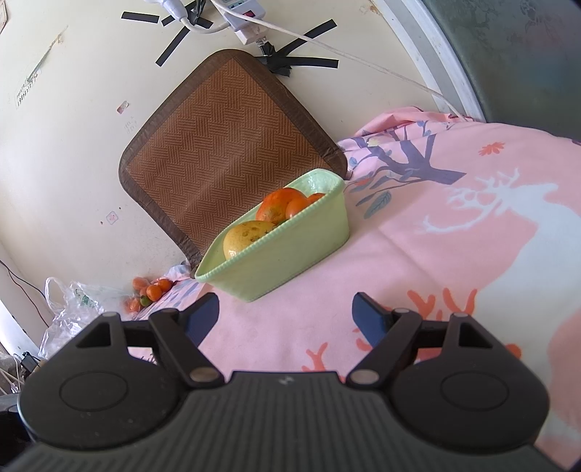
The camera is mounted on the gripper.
1. Camera-wise, the spot at 311,162 or the spot at 429,263, which is closer?
The spot at 429,263.
2. Camera-to-spot at 191,146 range? A rough figure will do.
About 494 mm.
3. Estimate, in the real 3D scene, the distance from the spot at 82,138 to the spot at 445,167. A rough figure will do.
About 715 mm.
4. From this vantage point, how far off is the spot at 82,138? A rough figure will do.
About 491 mm.
5. Report the depth value at the spot at 295,130. A rough figure will do.
About 473 mm.
6. If you measured straight from the spot at 455,178 to the spot at 295,130 with a ruler, what would you get? A rough figure will do.
About 324 mm.
